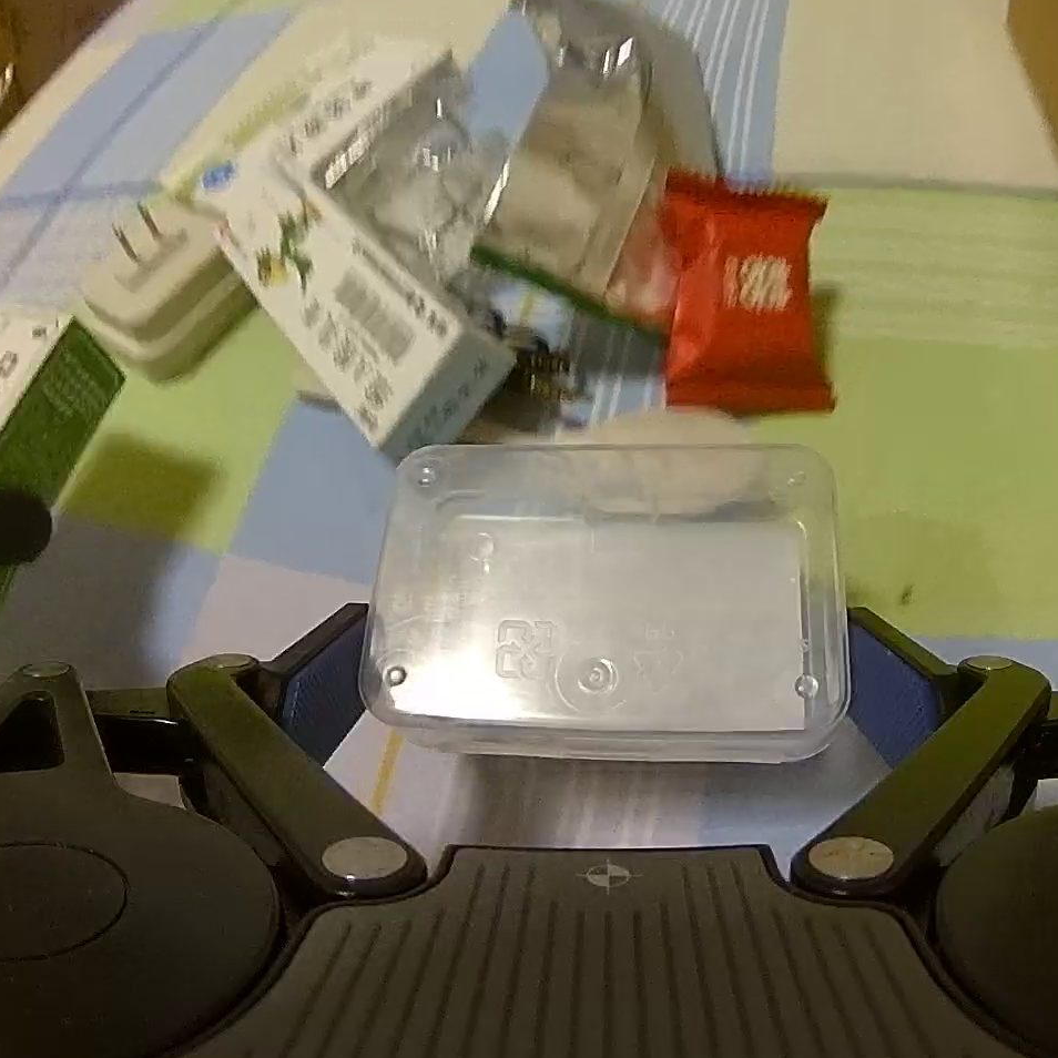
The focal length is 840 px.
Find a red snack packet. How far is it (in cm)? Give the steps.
Position in the image: (741, 351)
Edges: (745, 190), (750, 412)
Size in pixels = √((750 - 745)² + (412 - 190)²) = 222 px
Real size ≈ 6.2 cm
Depth = focal length × real size / size in pixels = 840 × 6.2 / 222 = 23.5 cm
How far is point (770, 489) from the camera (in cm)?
12.6
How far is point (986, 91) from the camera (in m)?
0.309
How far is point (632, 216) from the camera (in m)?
0.231
